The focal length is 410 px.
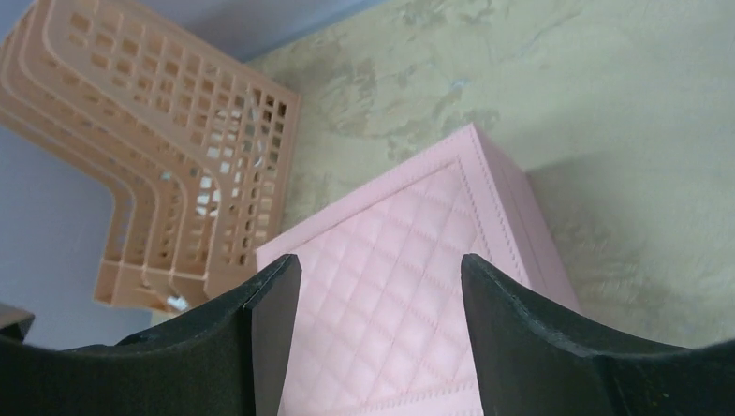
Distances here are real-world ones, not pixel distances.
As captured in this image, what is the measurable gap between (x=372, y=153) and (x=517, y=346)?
0.389 m

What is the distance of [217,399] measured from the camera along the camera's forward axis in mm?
76

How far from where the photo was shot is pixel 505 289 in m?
0.103

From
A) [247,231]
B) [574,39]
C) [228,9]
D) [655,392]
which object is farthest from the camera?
[228,9]

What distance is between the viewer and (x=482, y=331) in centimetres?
11.4

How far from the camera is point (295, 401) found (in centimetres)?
30.4

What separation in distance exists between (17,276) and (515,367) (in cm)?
74.2

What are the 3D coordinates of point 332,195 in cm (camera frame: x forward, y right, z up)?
(48.5, -4.0, 1.5)

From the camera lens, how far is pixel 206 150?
460 millimetres

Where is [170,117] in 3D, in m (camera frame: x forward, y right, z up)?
(0.432, -0.204, 0.094)

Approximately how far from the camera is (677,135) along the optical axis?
0.911 feet

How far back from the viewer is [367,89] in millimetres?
492

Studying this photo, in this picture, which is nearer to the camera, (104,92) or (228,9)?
(104,92)

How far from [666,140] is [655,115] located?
0.068 feet

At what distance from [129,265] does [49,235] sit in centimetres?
14.7

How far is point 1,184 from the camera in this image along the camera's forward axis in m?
0.592

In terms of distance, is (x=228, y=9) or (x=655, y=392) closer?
(x=655, y=392)

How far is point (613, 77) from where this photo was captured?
315 millimetres

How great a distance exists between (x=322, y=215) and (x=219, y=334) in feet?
0.836

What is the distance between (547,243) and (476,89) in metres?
0.175

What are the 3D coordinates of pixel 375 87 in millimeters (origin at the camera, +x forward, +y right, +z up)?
(483, 10, 141)

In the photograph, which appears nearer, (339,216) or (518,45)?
(339,216)

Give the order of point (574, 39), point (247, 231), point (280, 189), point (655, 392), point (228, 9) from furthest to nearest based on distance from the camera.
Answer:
point (228, 9), point (280, 189), point (247, 231), point (574, 39), point (655, 392)
